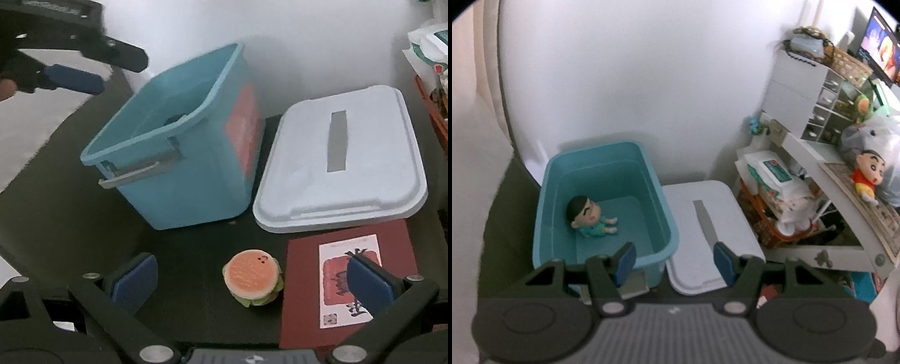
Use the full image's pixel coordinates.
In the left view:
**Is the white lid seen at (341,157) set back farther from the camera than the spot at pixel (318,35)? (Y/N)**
N

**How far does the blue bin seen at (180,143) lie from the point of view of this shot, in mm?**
That's 338 millimeters.

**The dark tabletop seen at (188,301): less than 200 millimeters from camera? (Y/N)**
N

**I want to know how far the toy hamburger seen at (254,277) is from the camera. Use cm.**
Roughly 29.5 centimeters from the viewpoint.

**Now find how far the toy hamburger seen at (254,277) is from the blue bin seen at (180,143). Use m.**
Roughly 0.154 meters in a straight line.

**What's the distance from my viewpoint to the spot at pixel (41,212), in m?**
Around 0.390 meters.

